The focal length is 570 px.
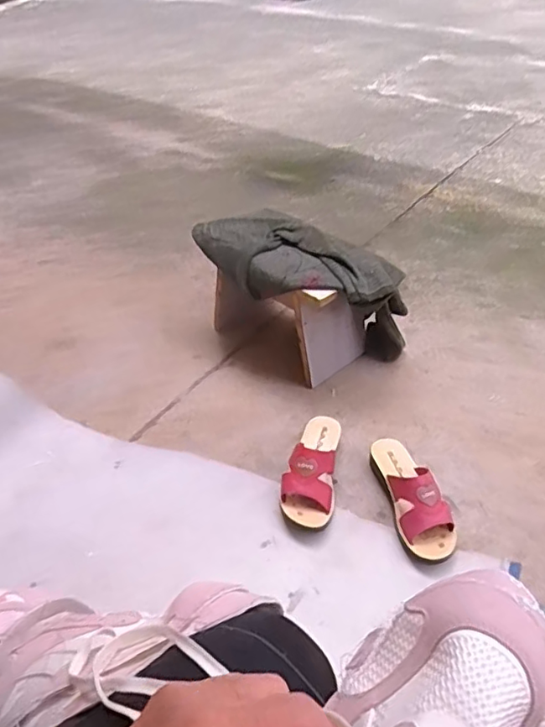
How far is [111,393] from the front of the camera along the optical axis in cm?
115.2

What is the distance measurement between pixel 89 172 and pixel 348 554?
5.598ft

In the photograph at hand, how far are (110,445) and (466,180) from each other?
4.804 feet

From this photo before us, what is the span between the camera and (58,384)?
3.777ft

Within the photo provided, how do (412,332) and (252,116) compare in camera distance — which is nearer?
(412,332)

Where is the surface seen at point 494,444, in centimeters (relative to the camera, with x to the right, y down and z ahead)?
(39.7, 14.5, 101.5)

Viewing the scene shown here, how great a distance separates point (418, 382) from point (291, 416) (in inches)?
10.68

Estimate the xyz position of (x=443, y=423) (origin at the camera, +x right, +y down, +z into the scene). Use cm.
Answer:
(31.8, 11.2, 105.6)

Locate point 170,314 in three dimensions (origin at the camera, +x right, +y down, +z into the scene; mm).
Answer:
(-240, -116, 1335)

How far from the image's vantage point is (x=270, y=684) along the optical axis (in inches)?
9.28

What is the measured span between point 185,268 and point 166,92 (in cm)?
152.4

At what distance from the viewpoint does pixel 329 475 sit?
939mm

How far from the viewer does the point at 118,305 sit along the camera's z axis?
1.382m

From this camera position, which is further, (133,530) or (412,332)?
(412,332)

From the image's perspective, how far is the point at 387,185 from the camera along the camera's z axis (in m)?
1.863

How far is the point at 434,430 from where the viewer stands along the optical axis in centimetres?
104.4

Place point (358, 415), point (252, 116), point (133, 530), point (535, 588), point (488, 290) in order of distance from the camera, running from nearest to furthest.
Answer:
point (535, 588)
point (133, 530)
point (358, 415)
point (488, 290)
point (252, 116)

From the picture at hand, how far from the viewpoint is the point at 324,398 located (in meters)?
1.100

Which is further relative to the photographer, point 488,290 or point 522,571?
point 488,290

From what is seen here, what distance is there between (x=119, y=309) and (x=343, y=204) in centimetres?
79.1

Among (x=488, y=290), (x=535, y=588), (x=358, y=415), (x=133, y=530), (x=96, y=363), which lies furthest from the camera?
(x=488, y=290)

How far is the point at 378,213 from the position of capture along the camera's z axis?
5.622ft

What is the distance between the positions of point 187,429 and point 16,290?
0.703m
